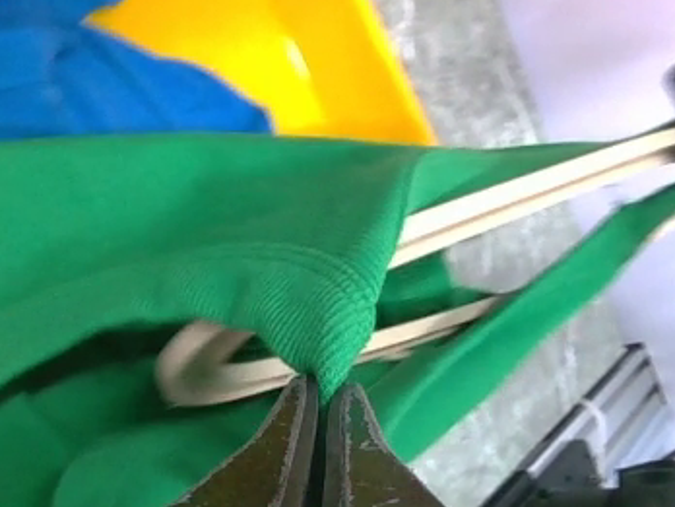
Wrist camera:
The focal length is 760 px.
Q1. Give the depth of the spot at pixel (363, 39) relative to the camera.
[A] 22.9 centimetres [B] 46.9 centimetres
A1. B

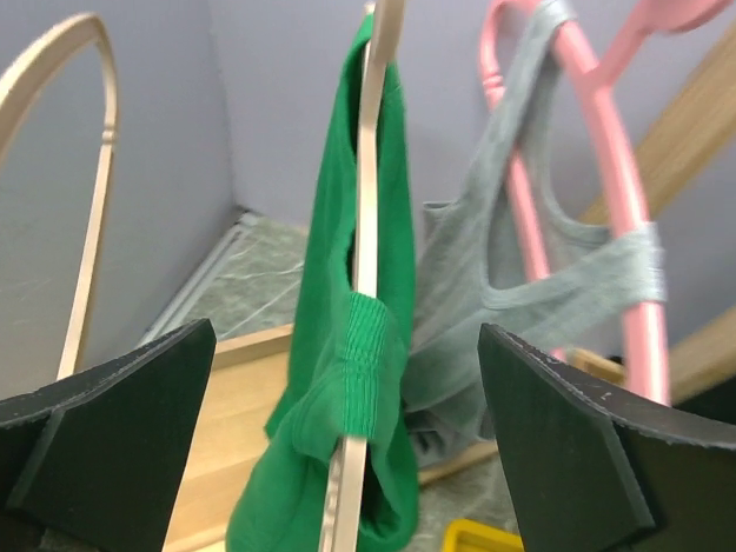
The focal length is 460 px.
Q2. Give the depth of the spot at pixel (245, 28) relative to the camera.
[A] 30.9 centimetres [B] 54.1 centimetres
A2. B

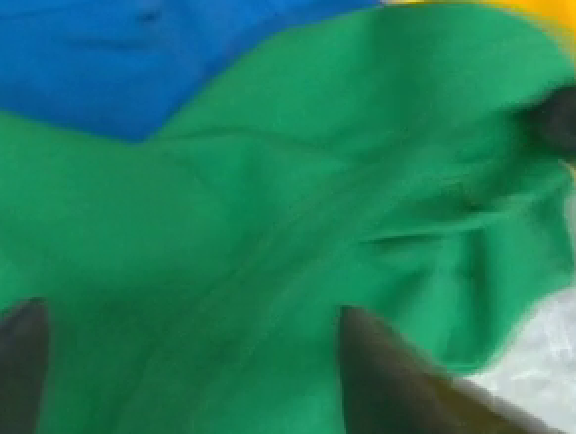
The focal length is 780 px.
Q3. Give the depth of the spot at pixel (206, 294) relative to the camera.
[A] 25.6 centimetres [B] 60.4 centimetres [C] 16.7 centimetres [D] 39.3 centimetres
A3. A

